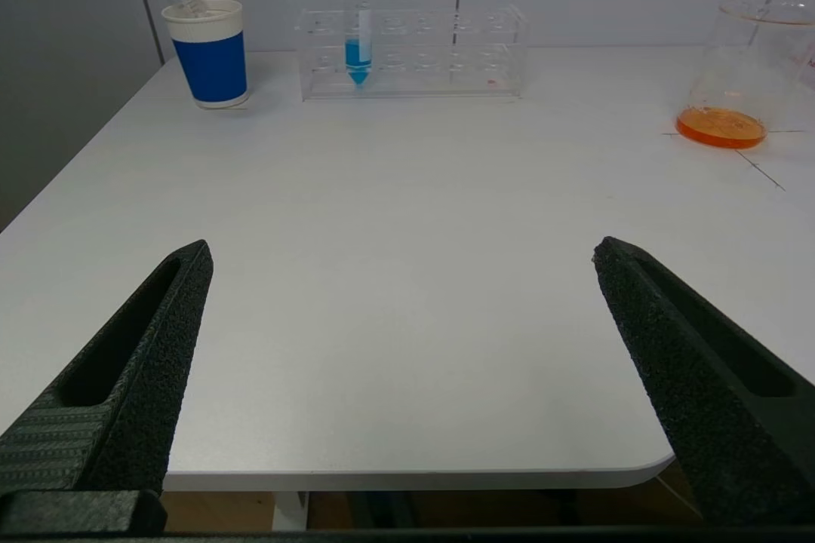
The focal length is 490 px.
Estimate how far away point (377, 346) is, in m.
0.27
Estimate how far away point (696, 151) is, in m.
0.43
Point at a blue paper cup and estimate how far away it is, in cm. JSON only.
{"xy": [206, 36], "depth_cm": 47.0}
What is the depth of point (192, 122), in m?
0.50
